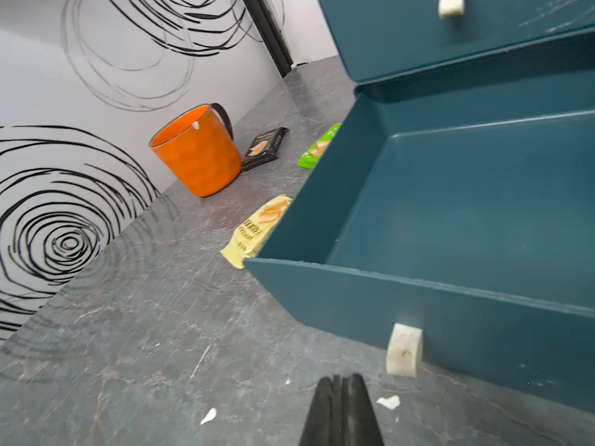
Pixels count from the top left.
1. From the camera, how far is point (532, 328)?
around 98 mm
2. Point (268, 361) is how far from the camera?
around 219 mm
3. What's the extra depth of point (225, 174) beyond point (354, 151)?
around 175 mm
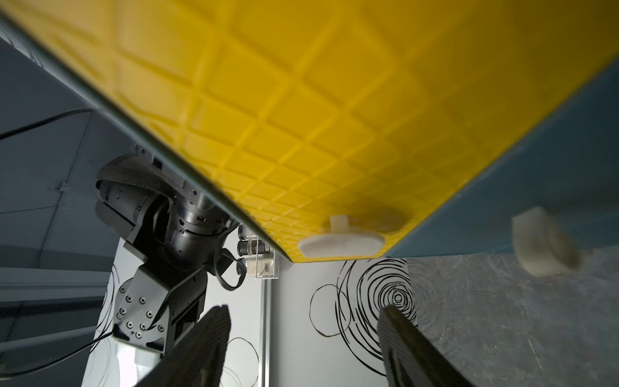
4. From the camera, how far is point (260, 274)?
around 564 mm
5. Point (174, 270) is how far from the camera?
around 217 mm
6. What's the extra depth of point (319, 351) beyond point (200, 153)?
around 521 mm
